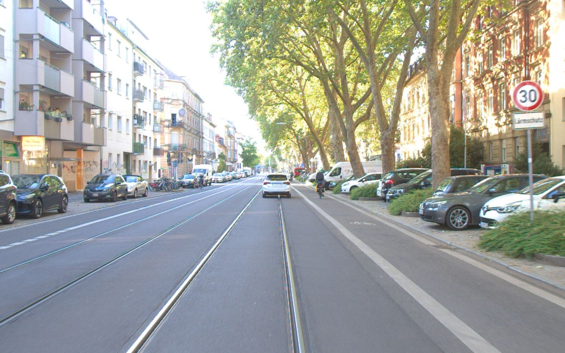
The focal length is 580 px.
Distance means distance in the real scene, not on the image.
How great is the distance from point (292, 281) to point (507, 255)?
469 cm

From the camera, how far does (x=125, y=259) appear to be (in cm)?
997

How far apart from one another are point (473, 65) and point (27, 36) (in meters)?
35.4

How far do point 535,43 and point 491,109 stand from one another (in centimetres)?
815

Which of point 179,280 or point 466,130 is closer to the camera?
point 179,280

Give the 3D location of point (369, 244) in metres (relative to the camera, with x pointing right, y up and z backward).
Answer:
(1.89, -1.40, -12.53)

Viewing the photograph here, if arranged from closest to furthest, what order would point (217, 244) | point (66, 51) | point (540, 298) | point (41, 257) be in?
point (540, 298) → point (41, 257) → point (217, 244) → point (66, 51)

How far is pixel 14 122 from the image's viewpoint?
109 feet

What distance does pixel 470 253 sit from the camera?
11.4m

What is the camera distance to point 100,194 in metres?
31.1

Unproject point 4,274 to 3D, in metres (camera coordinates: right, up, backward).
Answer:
(-4.06, -1.37, -8.50)

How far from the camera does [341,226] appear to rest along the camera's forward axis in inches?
650

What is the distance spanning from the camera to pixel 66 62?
127 feet

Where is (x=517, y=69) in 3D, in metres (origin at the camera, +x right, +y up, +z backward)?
(16.25, 7.04, -39.84)

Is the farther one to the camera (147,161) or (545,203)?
(147,161)

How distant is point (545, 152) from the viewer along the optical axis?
110 ft

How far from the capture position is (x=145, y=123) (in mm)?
66811

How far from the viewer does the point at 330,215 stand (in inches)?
801

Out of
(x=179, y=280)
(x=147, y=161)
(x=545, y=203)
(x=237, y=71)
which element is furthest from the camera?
(x=147, y=161)

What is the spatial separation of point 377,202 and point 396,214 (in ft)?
22.0

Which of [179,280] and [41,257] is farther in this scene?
[41,257]

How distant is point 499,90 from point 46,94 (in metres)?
32.2

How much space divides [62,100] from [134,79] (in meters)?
24.0
